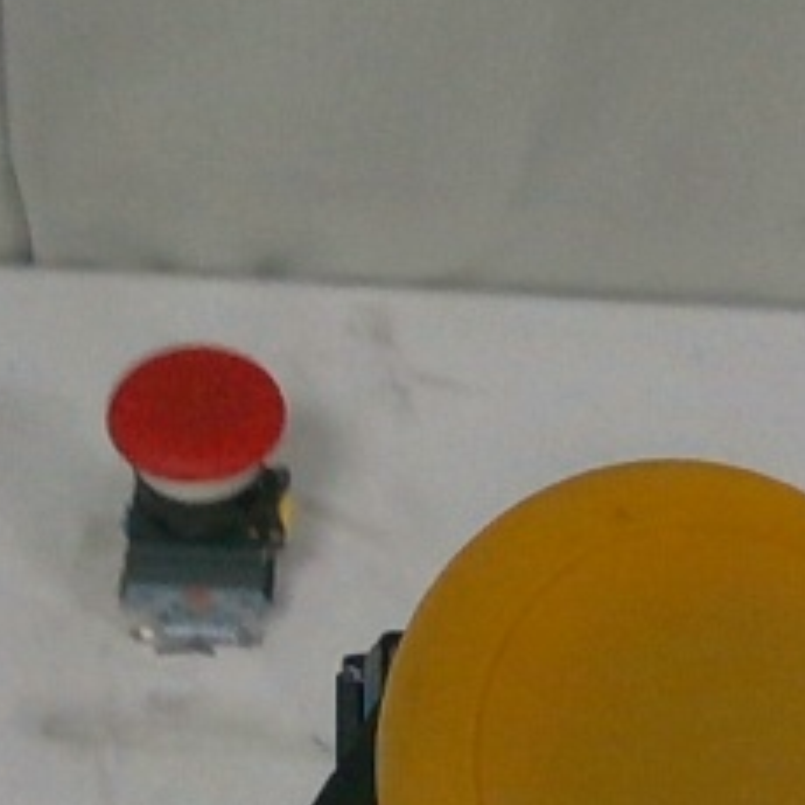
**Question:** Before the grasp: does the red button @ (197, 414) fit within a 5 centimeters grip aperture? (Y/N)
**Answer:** Y

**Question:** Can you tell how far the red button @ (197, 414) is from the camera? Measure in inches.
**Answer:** 12 inches

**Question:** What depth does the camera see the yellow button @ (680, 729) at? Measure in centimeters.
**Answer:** 8 centimeters

